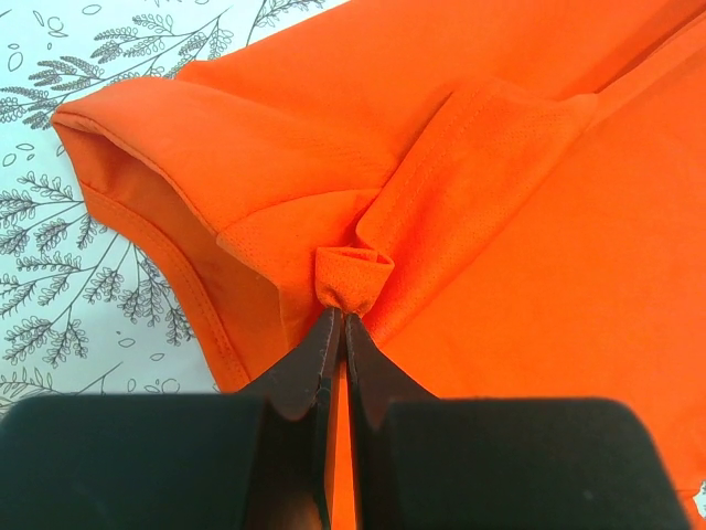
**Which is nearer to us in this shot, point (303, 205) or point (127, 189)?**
Point (303, 205).

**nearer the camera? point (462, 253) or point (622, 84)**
Point (462, 253).

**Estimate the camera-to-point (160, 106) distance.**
~0.167 meters.

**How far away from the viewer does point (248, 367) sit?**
~0.201 meters.

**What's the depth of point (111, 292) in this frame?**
~0.198 meters.

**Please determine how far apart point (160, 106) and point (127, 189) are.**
~0.045 meters.

